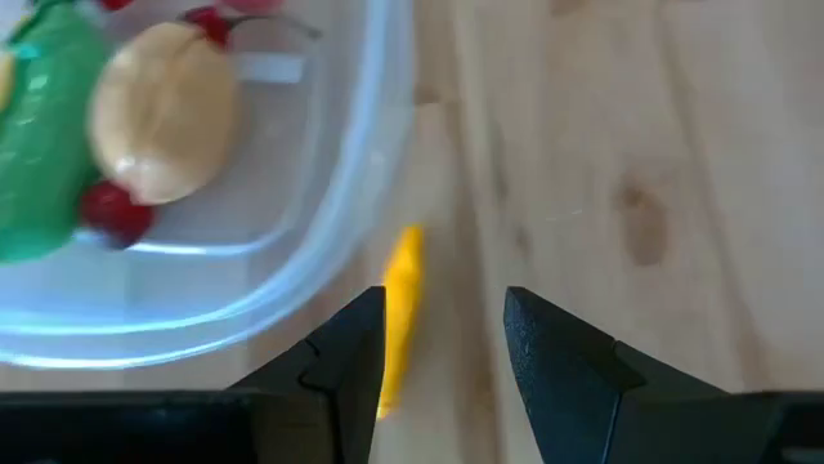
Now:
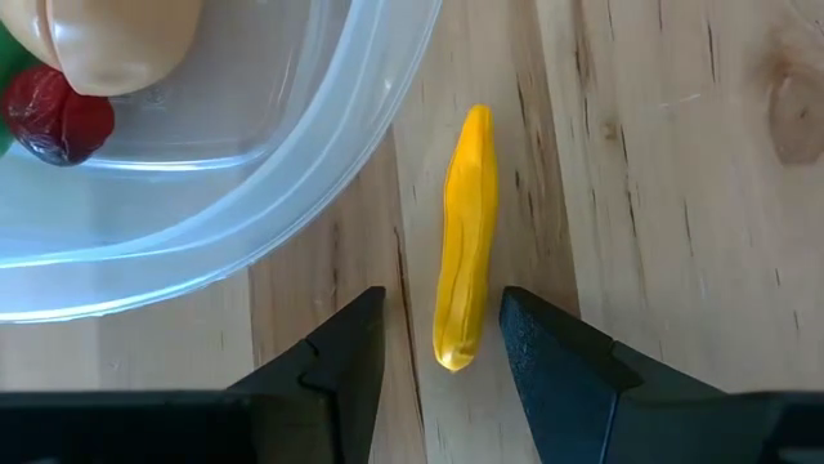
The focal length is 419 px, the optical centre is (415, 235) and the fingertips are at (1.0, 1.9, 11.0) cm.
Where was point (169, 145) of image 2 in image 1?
[194, 235]
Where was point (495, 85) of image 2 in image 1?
[434, 208]
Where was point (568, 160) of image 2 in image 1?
[491, 262]
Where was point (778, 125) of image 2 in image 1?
[633, 236]
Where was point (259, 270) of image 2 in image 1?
[255, 340]
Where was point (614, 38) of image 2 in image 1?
[522, 177]
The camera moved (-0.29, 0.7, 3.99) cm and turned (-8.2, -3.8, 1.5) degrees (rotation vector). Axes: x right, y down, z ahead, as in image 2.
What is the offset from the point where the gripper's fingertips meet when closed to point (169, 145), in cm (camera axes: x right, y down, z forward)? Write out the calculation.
In image 1: (194, 235)
Lens distortion: small
Corrected for the turn = (194, 235) rotated by (8.2, 3.8, -1.5) degrees = (226, 181)
Parallax in x = 226 - 169 = 57 px
Pixels from centre = 226 - 415 = -189 px
Depth = (focal length · move right - pixels from centre · move ahead) / parallax = (419 · (-0.29) - (-189) · 3.99) / 57 = (-121.51 - (-754.11)) / 57 = 632.6 / 57 = 11.1 cm
Right of the camera = (x - centre x) · depth / focal length = (169 - 415) · 11.1 / 419 = -6.5 cm
Down from the camera = (y - centre y) · depth / focal length = (145 - 235) · 11.1 / 419 = -2.4 cm
Offset = (right, down, depth) - fingertips = (-6.5, -2.4, 11.1) - (1.0, 1.9, 11.0) = (-7.5, -4.3, 0.1) cm
Would the fingertips close on that exact spot? no
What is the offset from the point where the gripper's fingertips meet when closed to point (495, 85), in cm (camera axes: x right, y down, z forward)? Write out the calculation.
In image 1: (434, 208)
Lens distortion: small
Corrected for the turn = (434, 208) rotated by (8.2, 3.8, -1.5) degrees = (461, 146)
Parallax in y = 146 - 85 = 61 px
Pixels from centre = 146 - 235 = -89 px
Depth = (focal length · move down - pixels from centre · move ahead) / parallax = (419 · 0.7 - (-89) · 3.99) / 61 = (293.3 - (-355.11)) / 61 = 648.41 / 61 = 10.6 cm
Right of the camera = (x - centre x) · depth / focal length = (495 - 415) · 10.6 / 419 = 2.0 cm
Down from the camera = (y - centre y) · depth / focal length = (85 - 235) · 10.6 / 419 = -3.8 cm
Offset = (right, down, depth) - fingertips = (2.0, -3.8, 10.6) - (1.0, 1.9, 11.0) = (1.0, -5.7, -0.4) cm
Would the fingertips close on that exact spot? no
